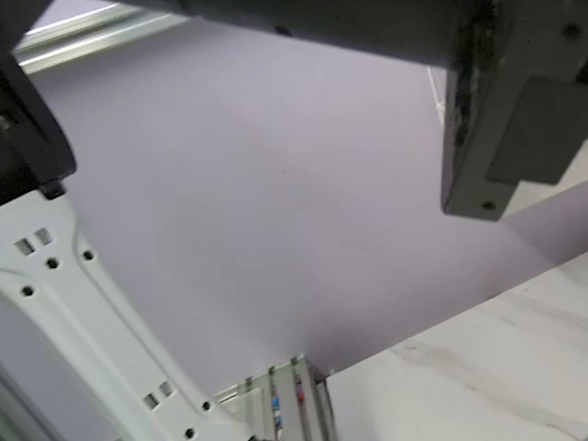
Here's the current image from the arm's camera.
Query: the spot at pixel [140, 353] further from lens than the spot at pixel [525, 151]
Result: Yes
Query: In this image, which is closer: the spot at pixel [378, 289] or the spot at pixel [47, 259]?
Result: The spot at pixel [47, 259]
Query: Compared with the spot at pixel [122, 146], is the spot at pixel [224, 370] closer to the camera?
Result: No
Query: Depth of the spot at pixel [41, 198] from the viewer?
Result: 0.378 metres
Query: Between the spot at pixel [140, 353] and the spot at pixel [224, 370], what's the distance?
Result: 0.382 metres
